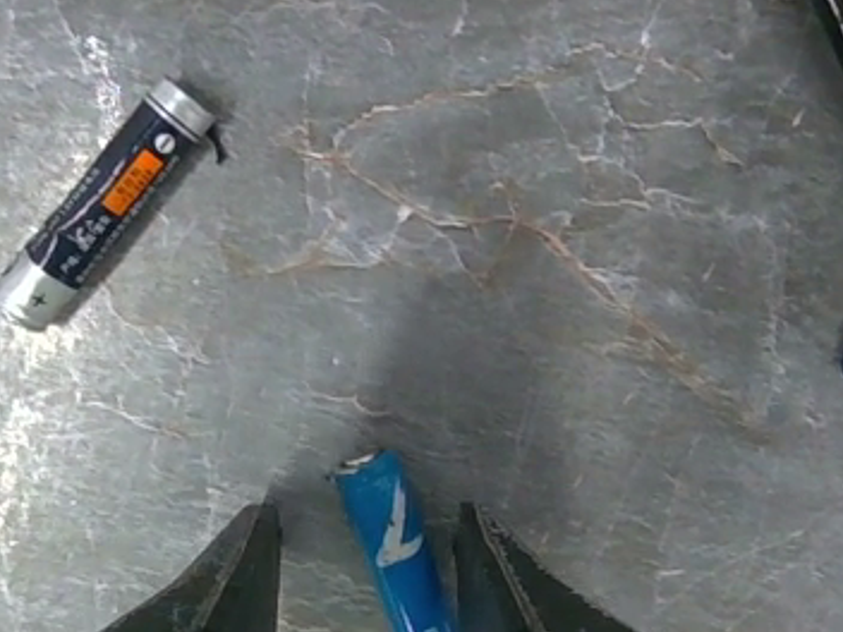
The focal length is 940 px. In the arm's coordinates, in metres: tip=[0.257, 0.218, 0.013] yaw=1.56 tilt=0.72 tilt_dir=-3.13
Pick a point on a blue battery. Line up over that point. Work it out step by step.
Blue battery: at (374, 489)
Going straight down, the gripper lands at: (364, 527)
Offset right in the image: about 0.002 m
Offset up in the image: about 0.007 m
Image right, in the arm's axes = (cos(yaw), sin(yaw)) = (cos(1.56), sin(1.56)) = (0.011, 1.000)
Image up, in the arm's axes = (-sin(yaw), cos(yaw)) = (-1.000, 0.011)
Move = offset right * image right + offset up * image up = 0.002 * (0.011, 1.000) + 0.007 * (-1.000, 0.011) = (-0.007, 0.002) m
Target = tip + move = (0.257, 0.218) + (-0.007, 0.002) = (0.250, 0.220) m
Length of the move = sqrt((-0.007)^2 + 0.002^2) = 0.007 m
Lined up already (within 0.02 m)? 0.007 < 0.02, so yes
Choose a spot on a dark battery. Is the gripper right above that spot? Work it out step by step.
Dark battery: at (168, 125)
Going straight down, the gripper lands at: (364, 527)
Offset right in the image: about -0.027 m
Offset up in the image: about 0.061 m
Image right, in the arm's axes = (cos(yaw), sin(yaw)) = (cos(1.56), sin(1.56)) = (0.011, 1.000)
Image up, in the arm's axes = (-sin(yaw), cos(yaw)) = (-1.000, 0.011)
Move = offset right * image right + offset up * image up = -0.027 * (0.011, 1.000) + 0.061 * (-1.000, 0.011) = (-0.061, -0.026) m
Target = tip + move = (0.257, 0.218) + (-0.061, -0.026) = (0.196, 0.192) m
Length of the move = sqrt((-0.061)^2 + (-0.026)^2) = 0.066 m
Lined up (within 0.02 m)? 0.066 >= 0.02, so no
